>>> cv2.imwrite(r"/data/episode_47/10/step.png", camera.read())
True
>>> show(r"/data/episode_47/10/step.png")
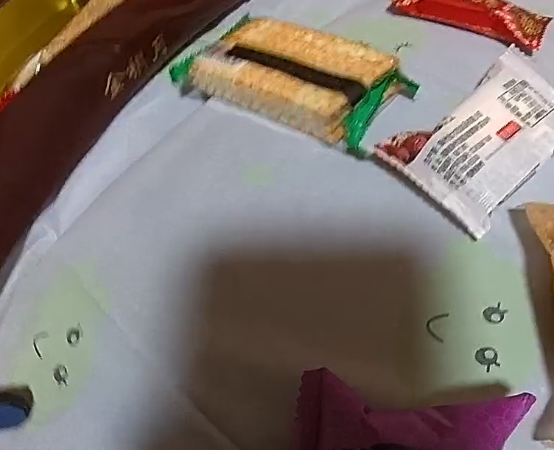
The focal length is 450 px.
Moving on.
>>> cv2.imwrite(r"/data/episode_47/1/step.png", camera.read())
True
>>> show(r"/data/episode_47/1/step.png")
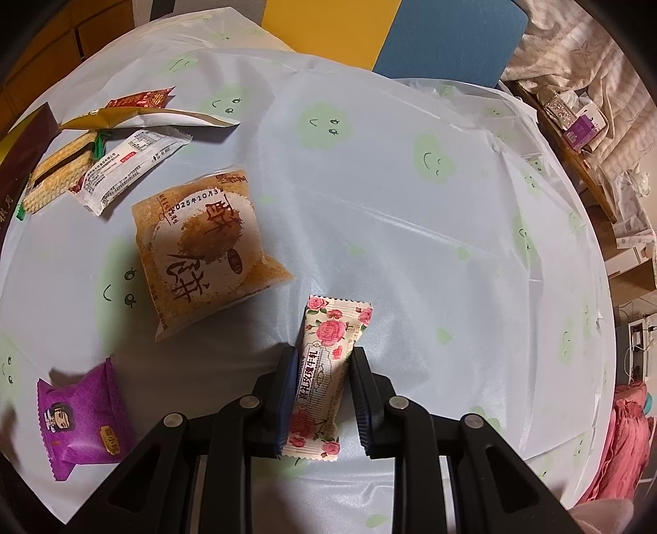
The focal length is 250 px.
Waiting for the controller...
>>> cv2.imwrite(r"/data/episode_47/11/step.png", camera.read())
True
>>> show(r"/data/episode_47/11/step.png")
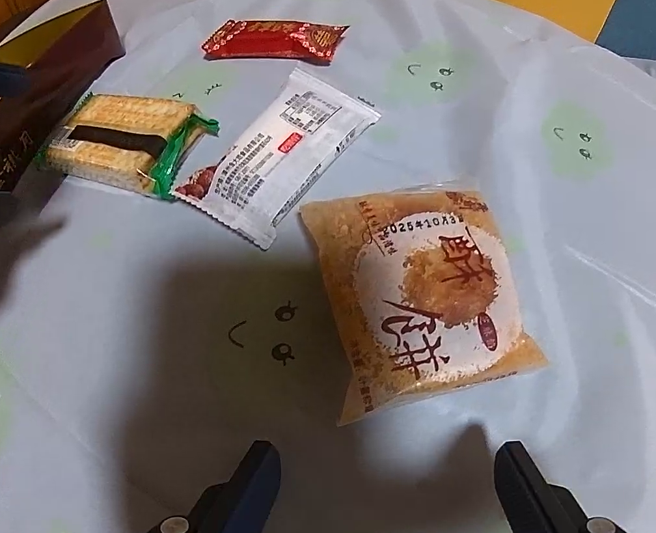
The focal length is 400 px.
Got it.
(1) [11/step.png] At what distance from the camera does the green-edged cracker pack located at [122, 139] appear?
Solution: 16.6 cm
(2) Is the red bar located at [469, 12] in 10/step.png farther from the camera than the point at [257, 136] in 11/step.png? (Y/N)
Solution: Y
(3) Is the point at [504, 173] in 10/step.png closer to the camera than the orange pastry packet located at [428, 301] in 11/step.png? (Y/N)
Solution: N
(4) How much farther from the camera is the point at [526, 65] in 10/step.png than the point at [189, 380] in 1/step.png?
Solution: 6.8 cm
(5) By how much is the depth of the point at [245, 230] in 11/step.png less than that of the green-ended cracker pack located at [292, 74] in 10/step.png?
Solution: 2.6 cm
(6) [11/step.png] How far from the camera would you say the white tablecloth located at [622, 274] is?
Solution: 14.2 cm
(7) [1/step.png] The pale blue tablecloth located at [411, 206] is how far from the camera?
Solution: 16.2 cm
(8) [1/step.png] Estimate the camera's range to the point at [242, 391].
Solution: 10.7 cm
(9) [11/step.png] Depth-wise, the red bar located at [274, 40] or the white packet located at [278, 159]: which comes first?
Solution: the white packet
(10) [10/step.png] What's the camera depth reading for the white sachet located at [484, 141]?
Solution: 15.1 cm
